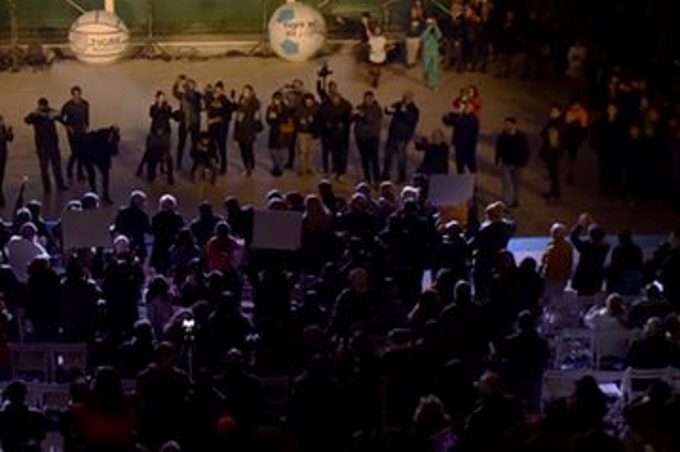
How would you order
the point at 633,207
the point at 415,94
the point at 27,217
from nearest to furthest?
the point at 27,217, the point at 633,207, the point at 415,94

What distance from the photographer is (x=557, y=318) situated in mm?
10483

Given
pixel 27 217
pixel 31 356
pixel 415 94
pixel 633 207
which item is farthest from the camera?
pixel 415 94

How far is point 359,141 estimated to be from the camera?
14.1 metres

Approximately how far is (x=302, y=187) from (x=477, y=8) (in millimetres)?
8447

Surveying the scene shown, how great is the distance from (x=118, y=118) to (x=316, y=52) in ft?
15.4

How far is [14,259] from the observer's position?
33.2 ft

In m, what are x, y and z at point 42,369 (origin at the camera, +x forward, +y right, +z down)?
(8.73, -2.35, 1.14)

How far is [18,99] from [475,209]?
9.70m

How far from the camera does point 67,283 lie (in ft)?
29.4

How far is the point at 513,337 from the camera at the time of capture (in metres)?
8.25

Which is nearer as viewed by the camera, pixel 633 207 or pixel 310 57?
pixel 633 207

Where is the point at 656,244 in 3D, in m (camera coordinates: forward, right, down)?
(13.23, 3.56, 0.19)

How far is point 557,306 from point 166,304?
3.65 m

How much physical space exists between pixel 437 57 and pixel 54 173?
23.6 feet

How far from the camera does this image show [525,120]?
1819cm

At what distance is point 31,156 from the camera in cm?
1575

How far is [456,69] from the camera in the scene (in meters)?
21.1

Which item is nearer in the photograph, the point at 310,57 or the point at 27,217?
the point at 27,217

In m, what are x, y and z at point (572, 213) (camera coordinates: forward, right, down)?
(14.13, 2.82, -0.17)

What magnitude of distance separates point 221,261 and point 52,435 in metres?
3.06

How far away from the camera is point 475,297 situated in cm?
1087

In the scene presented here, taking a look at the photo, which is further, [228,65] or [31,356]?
[228,65]
